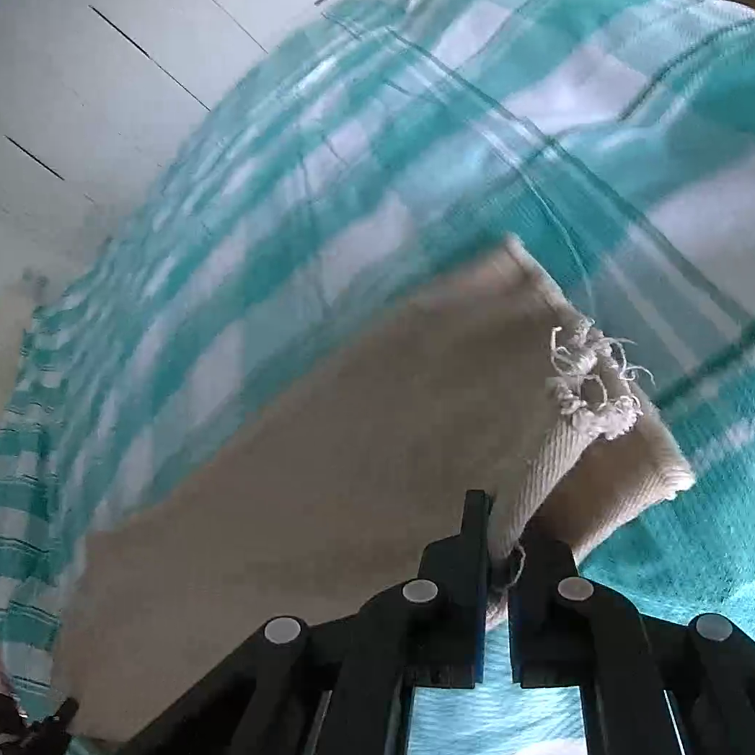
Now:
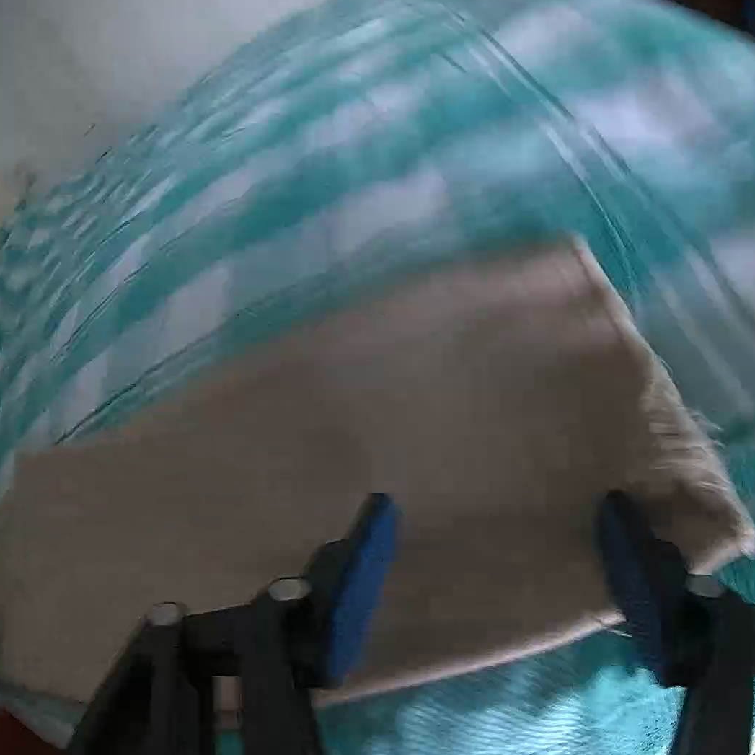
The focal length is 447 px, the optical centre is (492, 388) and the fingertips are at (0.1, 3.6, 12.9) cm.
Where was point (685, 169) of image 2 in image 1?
[620, 141]
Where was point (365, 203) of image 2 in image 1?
[344, 245]
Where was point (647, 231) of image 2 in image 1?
[588, 213]
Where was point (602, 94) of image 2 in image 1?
[536, 86]
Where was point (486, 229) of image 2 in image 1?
[448, 248]
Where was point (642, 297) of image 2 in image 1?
[591, 279]
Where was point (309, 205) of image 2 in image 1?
[298, 256]
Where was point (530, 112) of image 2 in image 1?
[473, 122]
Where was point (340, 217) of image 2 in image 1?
[325, 263]
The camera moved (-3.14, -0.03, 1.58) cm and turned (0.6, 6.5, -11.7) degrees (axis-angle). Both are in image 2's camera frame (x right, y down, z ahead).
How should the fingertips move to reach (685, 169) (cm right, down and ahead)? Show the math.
In image 1: (620, 141)
Lens distortion: too large to triangulate
Depth ≈ 19.0 cm
Right of the camera ≈ 9.7 cm
Down from the camera ≈ -11.1 cm
Offset = (right, down, depth) − fingertips = (9.7, -11.1, 19.0) − (0.1, 3.6, 12.9) = (9.6, -14.7, 6.1) cm
Is that point where the fingertips would close? no
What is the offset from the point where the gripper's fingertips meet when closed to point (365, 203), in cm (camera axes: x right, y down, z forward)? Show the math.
In image 1: (344, 245)
Lens distortion: large, but it mostly cancels out here
Corrected for the turn = (344, 245) rotated by (-0.6, -6.5, 11.7) degrees = (320, 211)
Shift in x = 320 − 365 = -45 px
Pixels from centre = 320 − 492 = -172 px
Depth = (focal length × move right − pixels from centre × move ahead) ÷ shift = (447 × (-3.14) − (-172) × 1.58) ÷ (-45) = (-1403.58 − (-271.76)) ÷ (-45) = -1131.82 ÷ (-45) = 25.2 cm
Right of the camera ≈ -7.8 cm
Down from the camera ≈ -11.4 cm
Offset = (right, down, depth) − fingertips = (-7.8, -11.4, 25.2) − (0.1, 3.6, 12.9) = (-7.9, -15.0, 12.3) cm
Is that point where the fingertips would close? no
